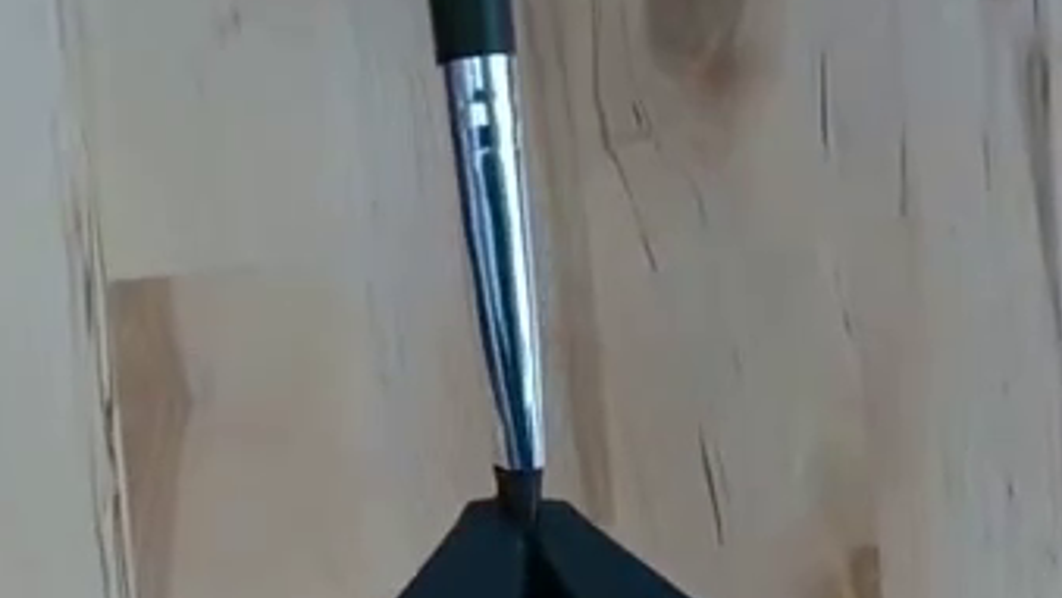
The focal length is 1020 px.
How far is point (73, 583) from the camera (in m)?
0.189
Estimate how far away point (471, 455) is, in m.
0.181
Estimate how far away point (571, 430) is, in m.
0.179
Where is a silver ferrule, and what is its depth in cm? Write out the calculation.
Location: (484, 86)
Endpoints: (478, 57), (528, 470)
Apparent size = √((528 - 478)² + (470 - 57)²) = 416 px
True size ≈ 4.2 cm
Depth = focal length · true size / apparent size = 1020 · 4.2 / 416 = 10.3 cm
